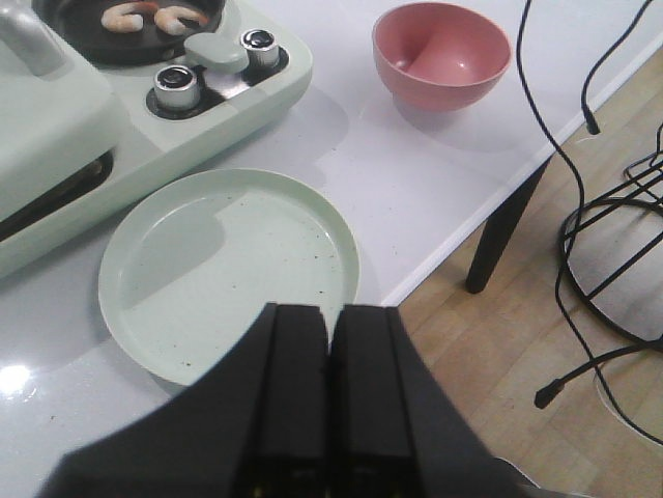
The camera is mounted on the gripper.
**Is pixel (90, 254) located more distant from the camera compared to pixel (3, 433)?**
Yes

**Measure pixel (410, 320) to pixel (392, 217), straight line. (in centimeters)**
86.8

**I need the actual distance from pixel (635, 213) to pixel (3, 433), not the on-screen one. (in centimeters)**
164.7

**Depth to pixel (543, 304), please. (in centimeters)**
131.7

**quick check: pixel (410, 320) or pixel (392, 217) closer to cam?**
pixel (392, 217)

